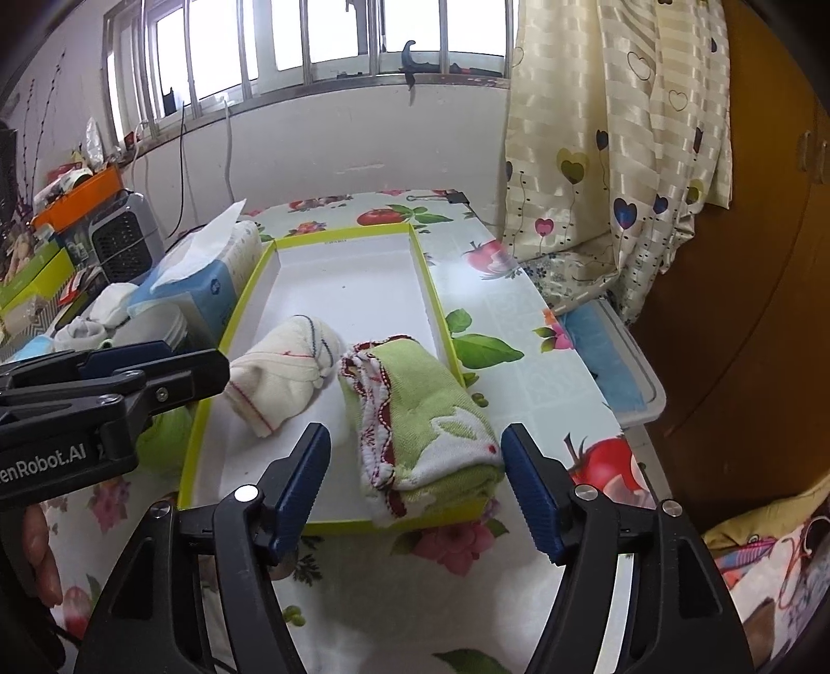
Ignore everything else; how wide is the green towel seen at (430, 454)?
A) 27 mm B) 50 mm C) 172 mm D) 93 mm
B
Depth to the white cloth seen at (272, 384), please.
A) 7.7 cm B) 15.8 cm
B
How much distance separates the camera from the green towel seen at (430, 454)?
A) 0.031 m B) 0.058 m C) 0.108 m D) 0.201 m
C
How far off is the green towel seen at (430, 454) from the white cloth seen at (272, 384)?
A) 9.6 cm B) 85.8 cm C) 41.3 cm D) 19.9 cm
A
